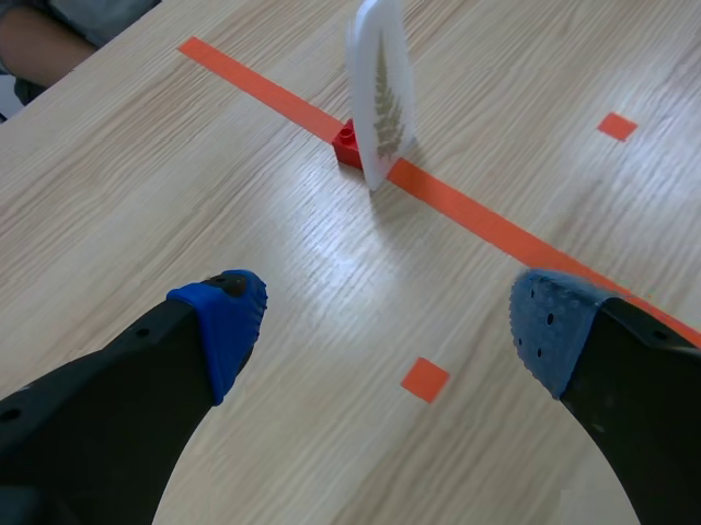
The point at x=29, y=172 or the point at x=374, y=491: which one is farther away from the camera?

the point at x=29, y=172

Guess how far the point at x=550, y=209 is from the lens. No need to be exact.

27cm

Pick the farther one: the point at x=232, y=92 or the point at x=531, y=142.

the point at x=232, y=92

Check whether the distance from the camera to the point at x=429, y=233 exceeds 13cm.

yes

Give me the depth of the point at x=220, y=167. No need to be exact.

31cm

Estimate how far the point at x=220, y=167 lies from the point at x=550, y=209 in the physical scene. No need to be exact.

23cm

